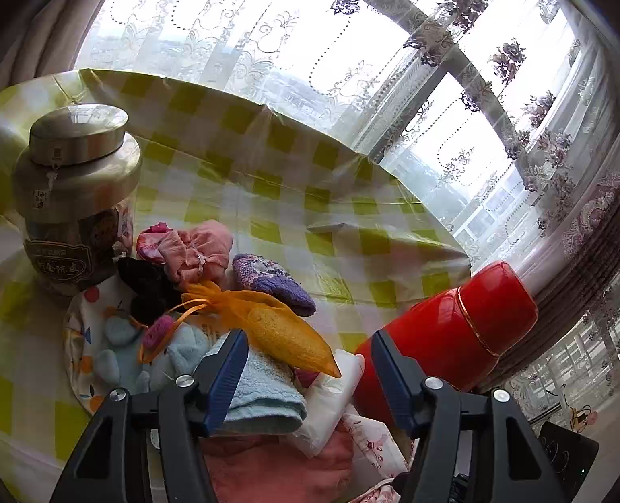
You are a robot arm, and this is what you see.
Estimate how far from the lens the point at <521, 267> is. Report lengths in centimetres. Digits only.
93.9

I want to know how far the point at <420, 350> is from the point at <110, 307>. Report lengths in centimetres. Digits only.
30.4

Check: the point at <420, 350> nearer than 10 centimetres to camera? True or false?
false

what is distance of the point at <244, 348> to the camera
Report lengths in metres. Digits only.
0.105

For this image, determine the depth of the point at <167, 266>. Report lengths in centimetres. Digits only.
19.7

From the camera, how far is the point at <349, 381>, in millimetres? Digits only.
221

